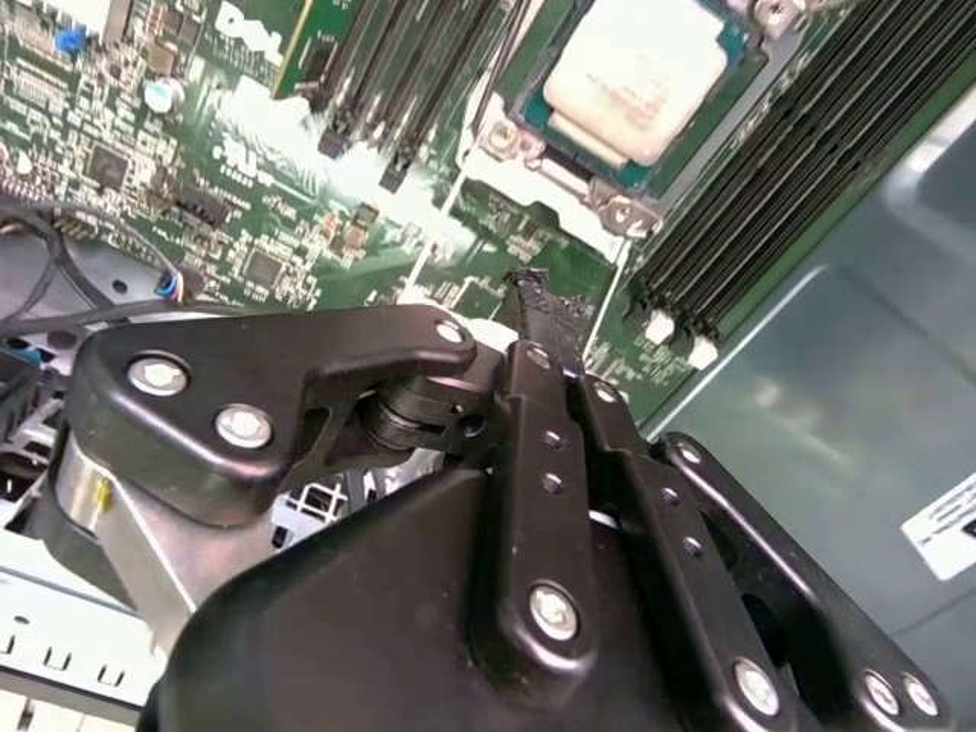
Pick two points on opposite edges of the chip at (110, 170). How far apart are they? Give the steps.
True size ≈ 1.2 cm
Endpoints: (88, 161), (124, 176)
Size in the image = √((124 - 88)² + (176 - 161)²) = 39 px
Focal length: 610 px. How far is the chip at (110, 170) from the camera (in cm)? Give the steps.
Depth = focal length × true size / size in the image = 610 × 1.2 / 39 = 18.8 cm
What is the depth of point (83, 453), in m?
0.07
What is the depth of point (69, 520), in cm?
7.5
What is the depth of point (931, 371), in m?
0.15
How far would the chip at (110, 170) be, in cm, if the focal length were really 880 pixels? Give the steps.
Depth = focal length × true size / size in the image = 880 × 1.2 / 39 = 27.1 cm
